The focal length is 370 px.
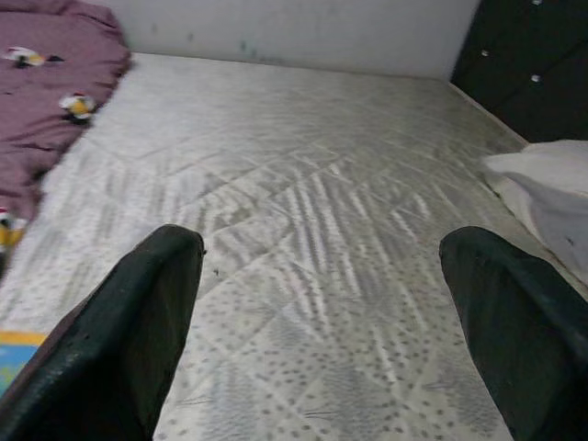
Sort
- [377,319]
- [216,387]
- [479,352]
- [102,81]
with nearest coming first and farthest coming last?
[479,352] < [216,387] < [377,319] < [102,81]

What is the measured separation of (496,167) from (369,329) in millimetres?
552

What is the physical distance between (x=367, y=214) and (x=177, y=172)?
391mm

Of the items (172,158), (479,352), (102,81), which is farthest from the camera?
(102,81)

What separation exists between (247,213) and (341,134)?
42.9 cm

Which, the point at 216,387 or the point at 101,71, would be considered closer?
the point at 216,387

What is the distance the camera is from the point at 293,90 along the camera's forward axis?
3.938 ft

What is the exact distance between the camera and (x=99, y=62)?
105.2 centimetres

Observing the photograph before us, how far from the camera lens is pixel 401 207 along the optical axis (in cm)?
77.3

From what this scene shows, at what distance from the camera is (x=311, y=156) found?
2.892 feet

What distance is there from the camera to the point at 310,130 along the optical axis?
985 millimetres

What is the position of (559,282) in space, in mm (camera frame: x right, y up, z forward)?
(49, -12, 70)

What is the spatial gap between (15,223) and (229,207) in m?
0.332

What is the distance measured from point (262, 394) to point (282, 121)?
734 mm

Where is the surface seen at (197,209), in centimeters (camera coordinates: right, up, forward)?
(-17.6, 1.2, 67.9)

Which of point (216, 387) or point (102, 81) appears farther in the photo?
point (102, 81)

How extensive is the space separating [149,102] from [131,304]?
41.13 inches

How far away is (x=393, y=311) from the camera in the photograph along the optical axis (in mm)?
555

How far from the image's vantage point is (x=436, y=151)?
3.284 ft

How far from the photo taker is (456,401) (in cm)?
45.9

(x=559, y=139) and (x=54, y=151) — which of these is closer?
(x=54, y=151)

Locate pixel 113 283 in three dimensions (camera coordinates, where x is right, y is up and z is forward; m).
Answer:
(-0.033, -0.012, 0.067)

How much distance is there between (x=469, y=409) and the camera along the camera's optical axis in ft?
1.489
